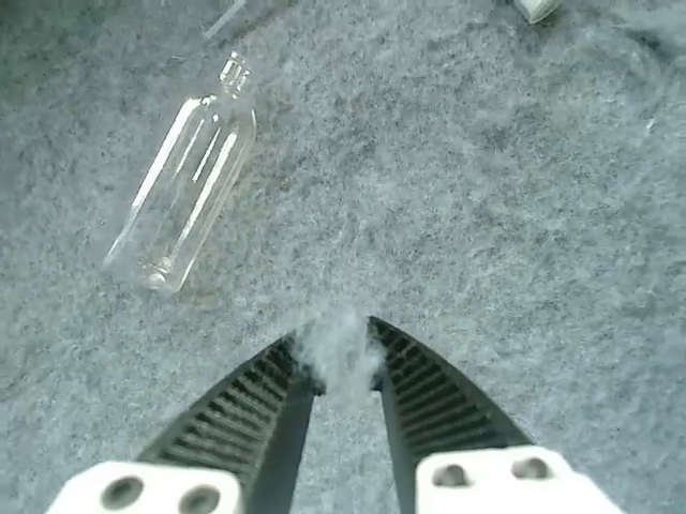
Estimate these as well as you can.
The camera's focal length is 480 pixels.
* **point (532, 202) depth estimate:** 21.1 centimetres
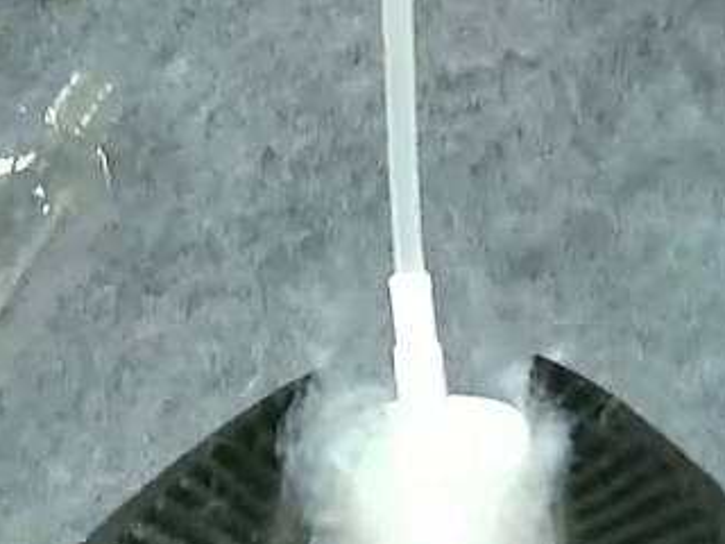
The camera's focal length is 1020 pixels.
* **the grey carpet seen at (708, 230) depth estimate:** 26.6 centimetres
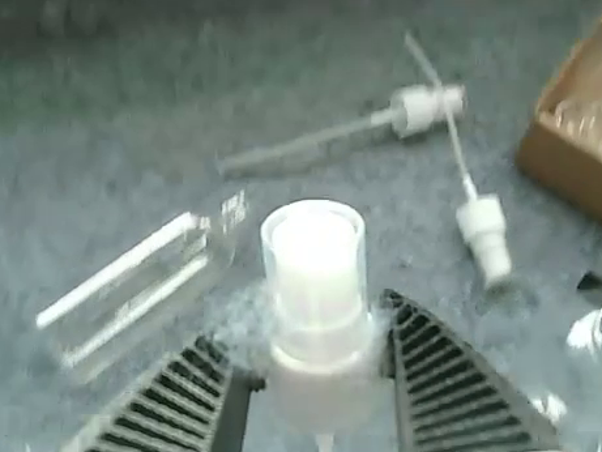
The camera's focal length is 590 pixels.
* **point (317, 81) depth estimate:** 36.2 centimetres
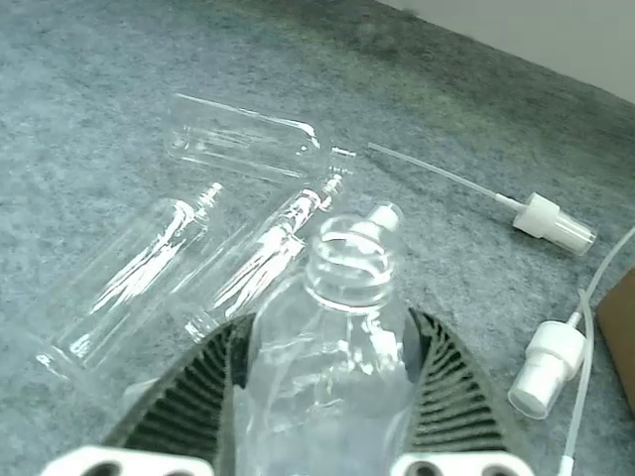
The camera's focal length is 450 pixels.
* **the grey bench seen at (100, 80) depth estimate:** 33.5 centimetres
